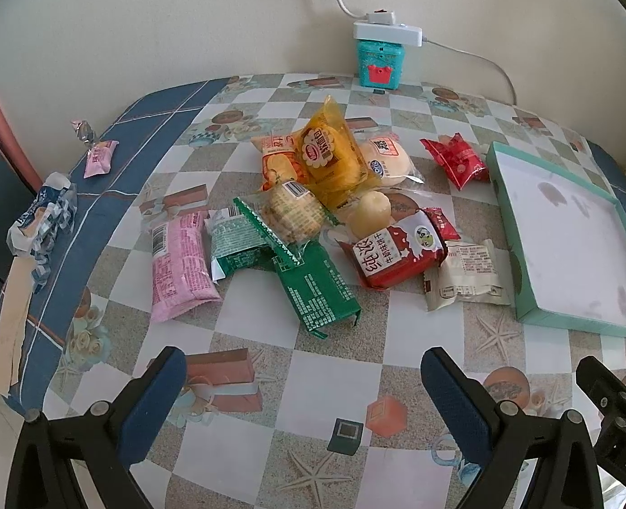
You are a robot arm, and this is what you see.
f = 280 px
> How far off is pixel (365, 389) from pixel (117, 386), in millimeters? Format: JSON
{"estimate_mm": 213}
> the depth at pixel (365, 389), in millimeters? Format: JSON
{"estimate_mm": 179}
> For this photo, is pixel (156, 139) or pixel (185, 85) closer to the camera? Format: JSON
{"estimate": "pixel (156, 139)"}
